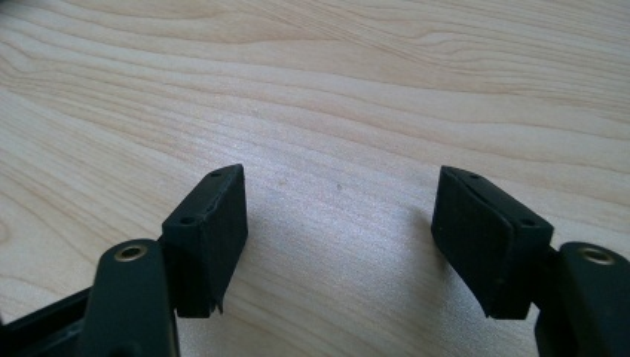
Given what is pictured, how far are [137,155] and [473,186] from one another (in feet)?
0.37

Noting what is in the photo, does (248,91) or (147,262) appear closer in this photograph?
(147,262)

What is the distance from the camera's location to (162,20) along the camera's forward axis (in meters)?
0.16

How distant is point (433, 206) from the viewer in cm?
11.0

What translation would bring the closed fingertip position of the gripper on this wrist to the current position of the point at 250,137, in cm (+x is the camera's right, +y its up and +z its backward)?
(-3.3, 2.4, -1.1)

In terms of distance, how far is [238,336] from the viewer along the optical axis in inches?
3.58

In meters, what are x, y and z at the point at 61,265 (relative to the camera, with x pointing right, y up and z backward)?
(-0.079, -0.027, -0.101)

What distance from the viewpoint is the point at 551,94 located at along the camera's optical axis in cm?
13.4

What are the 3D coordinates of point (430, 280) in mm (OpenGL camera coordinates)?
(36, -31, -98)

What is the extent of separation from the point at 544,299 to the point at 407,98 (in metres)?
0.09

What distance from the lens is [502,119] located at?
128mm

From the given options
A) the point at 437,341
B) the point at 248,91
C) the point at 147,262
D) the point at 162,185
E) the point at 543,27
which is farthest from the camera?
the point at 543,27

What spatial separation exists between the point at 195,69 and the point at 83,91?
0.154 ft

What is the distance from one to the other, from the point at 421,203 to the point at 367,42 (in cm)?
8.3

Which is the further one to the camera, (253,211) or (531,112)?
(531,112)

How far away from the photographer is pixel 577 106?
13.1 centimetres

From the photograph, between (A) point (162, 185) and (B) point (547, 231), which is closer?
(B) point (547, 231)

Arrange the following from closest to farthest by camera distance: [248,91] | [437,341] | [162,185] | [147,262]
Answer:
[147,262]
[437,341]
[162,185]
[248,91]

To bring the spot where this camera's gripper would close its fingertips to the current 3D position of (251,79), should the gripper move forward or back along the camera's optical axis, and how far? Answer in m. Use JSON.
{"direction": "forward", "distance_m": 0.026}

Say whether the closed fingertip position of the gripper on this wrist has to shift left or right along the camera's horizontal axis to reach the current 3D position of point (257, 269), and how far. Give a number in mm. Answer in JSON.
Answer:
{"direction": "left", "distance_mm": 26}

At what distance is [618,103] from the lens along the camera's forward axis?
0.432ft

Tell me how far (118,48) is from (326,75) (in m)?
0.10

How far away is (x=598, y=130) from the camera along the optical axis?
12.5 cm

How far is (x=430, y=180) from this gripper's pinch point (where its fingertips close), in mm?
33

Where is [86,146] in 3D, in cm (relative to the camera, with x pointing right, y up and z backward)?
(-8.6, 1.3, -12.2)

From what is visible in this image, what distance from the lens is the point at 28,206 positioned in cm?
11.0

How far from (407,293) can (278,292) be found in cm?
3.9
